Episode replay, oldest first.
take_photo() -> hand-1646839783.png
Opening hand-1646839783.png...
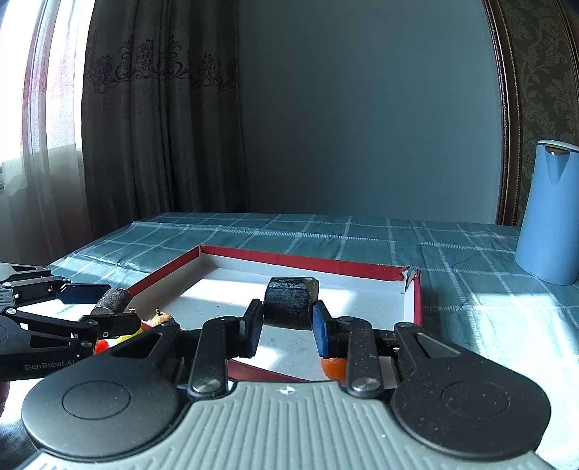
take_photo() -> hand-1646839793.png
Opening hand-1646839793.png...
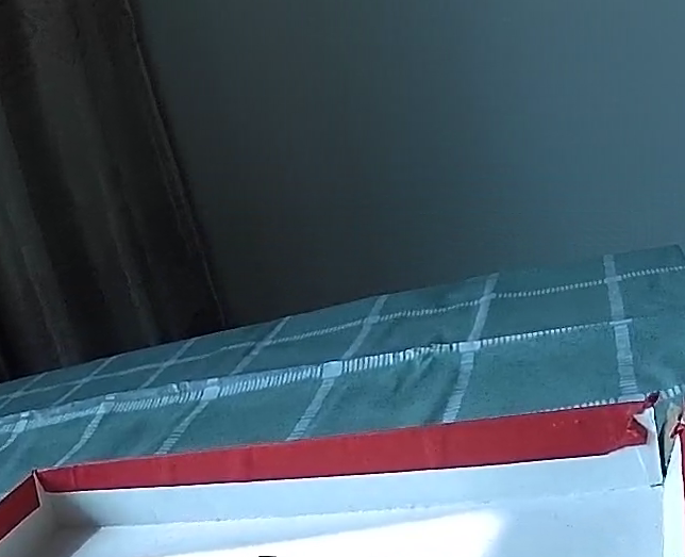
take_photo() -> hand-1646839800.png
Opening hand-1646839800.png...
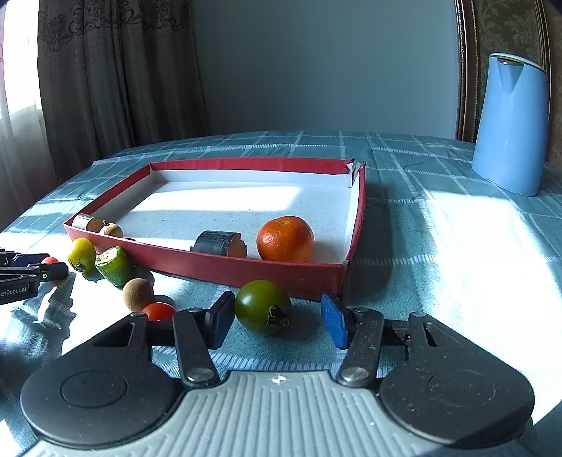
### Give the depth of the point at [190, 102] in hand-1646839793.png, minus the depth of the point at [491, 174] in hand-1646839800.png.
1.039 m

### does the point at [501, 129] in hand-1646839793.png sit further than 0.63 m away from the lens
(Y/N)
Y

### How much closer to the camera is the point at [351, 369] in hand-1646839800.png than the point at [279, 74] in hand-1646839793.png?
1.206 m

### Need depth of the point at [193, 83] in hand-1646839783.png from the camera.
1.088 m

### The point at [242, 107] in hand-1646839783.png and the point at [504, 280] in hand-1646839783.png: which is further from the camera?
the point at [242, 107] in hand-1646839783.png

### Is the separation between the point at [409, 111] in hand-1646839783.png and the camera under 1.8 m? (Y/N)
Y

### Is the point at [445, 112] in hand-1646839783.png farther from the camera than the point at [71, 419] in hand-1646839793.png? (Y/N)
Y

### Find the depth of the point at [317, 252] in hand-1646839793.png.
1.334 m

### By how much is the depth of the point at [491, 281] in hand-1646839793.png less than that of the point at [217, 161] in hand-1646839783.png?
0.657 m

